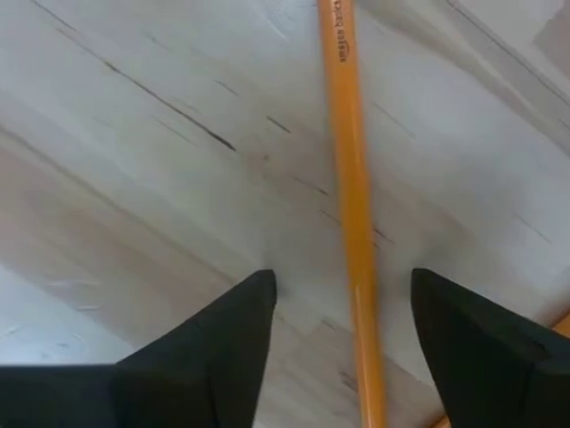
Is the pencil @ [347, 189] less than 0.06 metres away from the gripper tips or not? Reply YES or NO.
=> YES
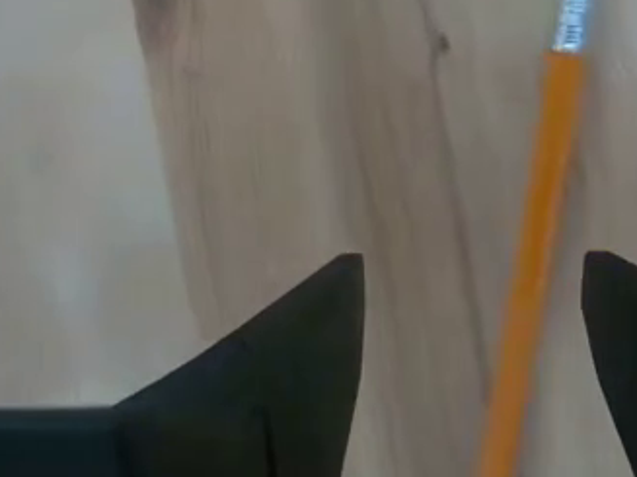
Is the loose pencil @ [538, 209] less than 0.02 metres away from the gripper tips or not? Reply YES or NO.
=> NO
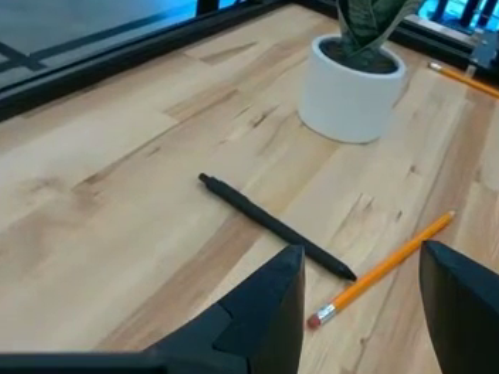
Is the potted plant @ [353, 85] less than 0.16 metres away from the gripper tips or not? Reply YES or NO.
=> NO
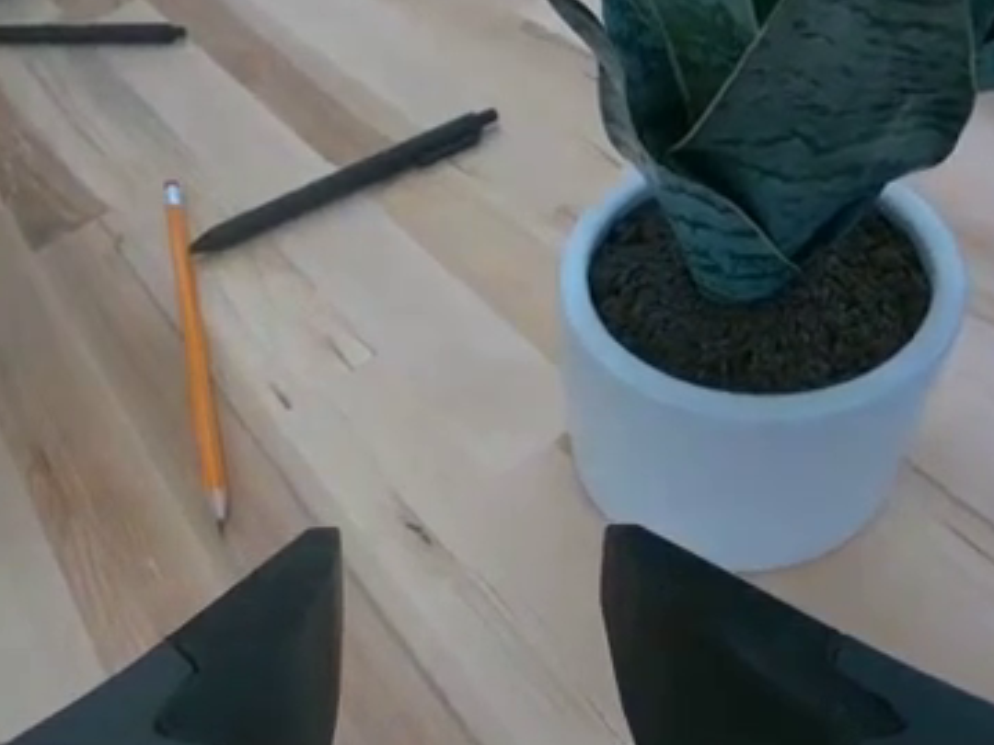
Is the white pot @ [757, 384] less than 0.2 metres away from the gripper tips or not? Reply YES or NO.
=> YES
